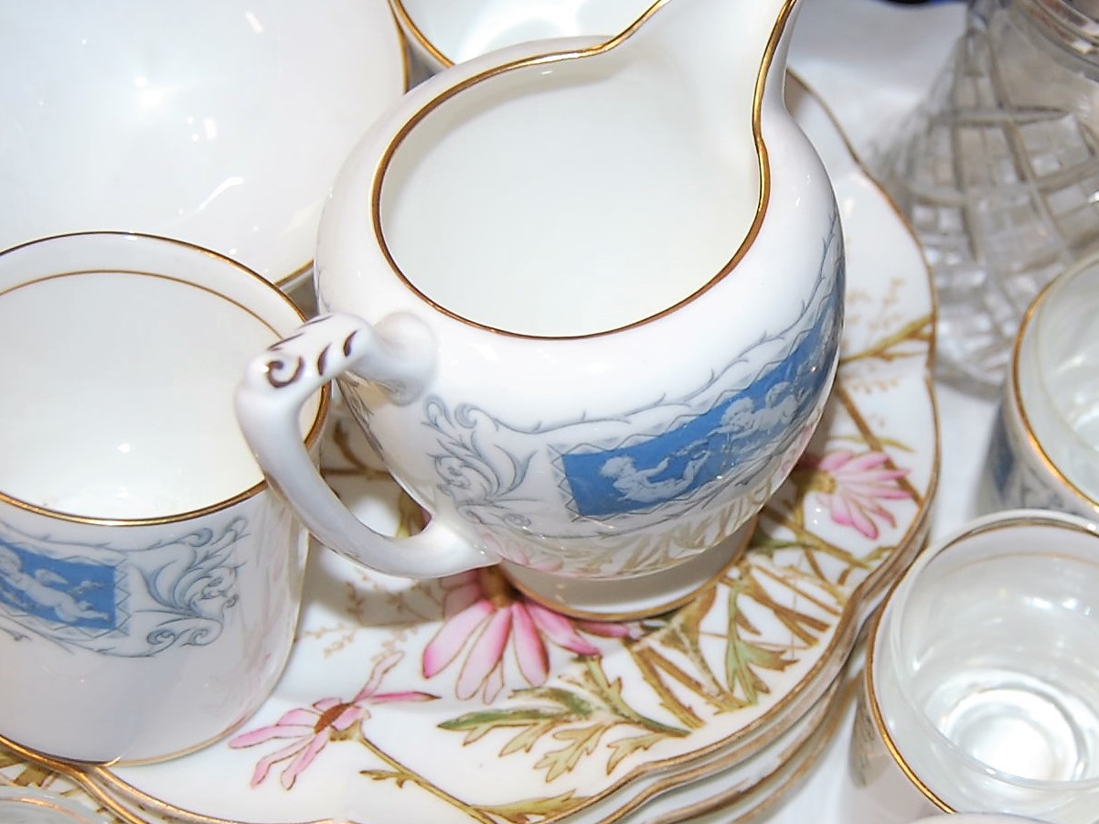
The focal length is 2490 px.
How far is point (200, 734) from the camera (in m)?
0.390
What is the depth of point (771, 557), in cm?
42.4
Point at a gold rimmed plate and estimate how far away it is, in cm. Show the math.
Position in the image: (528, 674)
Opposite edges: (101, 798), (935, 469)
Size in the image = sqrt((935 - 101)^2 + (798 - 469)^2) = 897 px
Actual size ≈ 14.7 cm
Distance = focal length * actual size / size in the image = 2490 * 14.7 / 897 = 40.8 cm
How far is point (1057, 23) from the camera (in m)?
0.436
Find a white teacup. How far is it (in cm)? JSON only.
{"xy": [117, 48], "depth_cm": 44.2}
